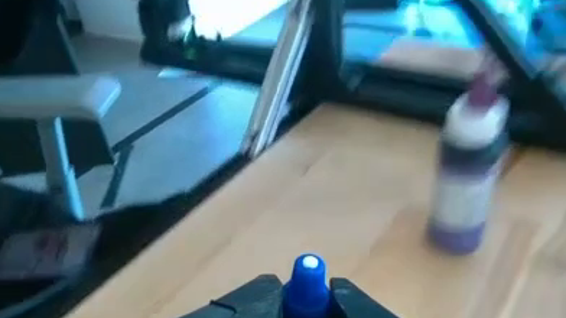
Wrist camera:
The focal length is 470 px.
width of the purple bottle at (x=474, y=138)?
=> Roughly 34 mm.
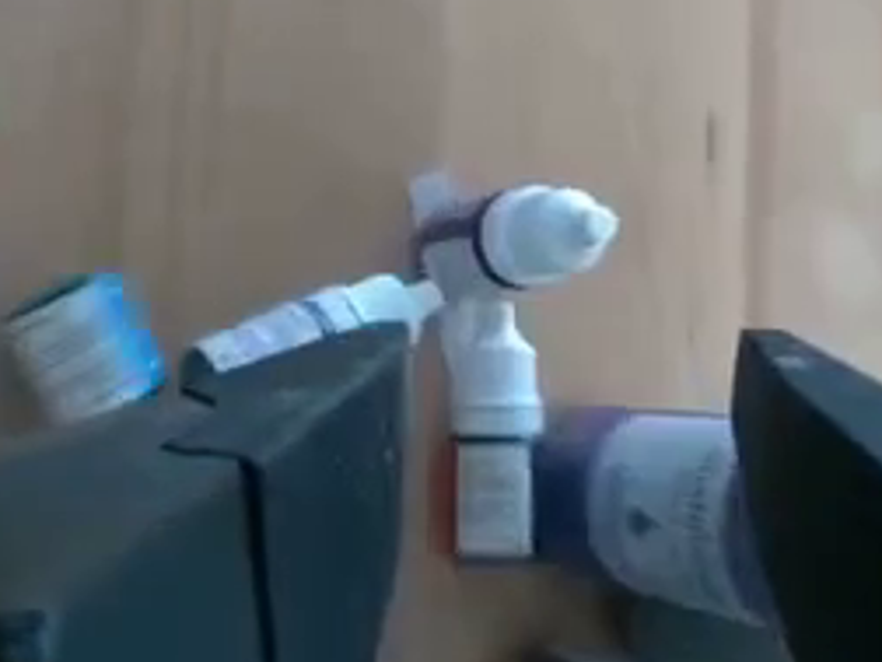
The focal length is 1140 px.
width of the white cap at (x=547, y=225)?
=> Roughly 18 mm.
